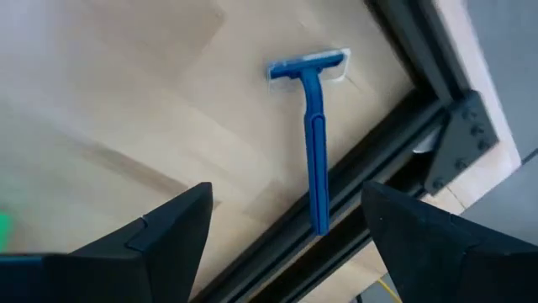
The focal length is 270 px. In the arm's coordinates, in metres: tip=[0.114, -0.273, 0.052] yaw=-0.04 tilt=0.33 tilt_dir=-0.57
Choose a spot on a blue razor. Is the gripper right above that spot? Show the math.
Blue razor: at (313, 126)
Going straight down, the gripper lands at: (256, 131)
Error right in the image ≈ 0.024 m
Error up in the image ≈ 0.011 m
Image right, in the arm's axes = (cos(yaw), sin(yaw)) = (cos(-0.04), sin(-0.04)) = (0.999, -0.040)
Image up, in the arm's axes = (-sin(yaw), cos(yaw)) = (0.040, 0.999)
Move = error right × image right + error up × image up = 0.024 × (0.999, -0.040) + 0.011 × (0.040, 0.999) = (0.024, 0.010) m
Target = tip + move = (0.114, -0.273) + (0.024, 0.010) = (0.138, -0.263) m
Length of the move = √(0.024² + 0.010²) = 0.026 m
Lined up (within 0.02 m)? 0.026 ≥ 0.02, so no
